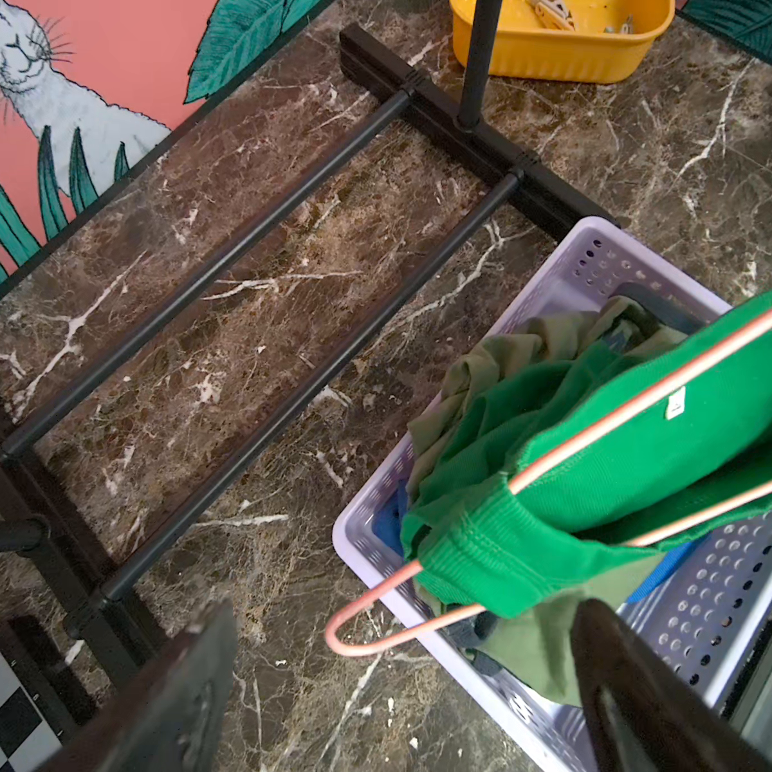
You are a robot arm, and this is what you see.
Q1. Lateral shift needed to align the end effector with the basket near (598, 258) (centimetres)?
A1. right: 18.5

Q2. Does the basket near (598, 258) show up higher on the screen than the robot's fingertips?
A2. yes

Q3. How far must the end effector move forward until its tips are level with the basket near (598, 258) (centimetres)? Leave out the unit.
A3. 33.7

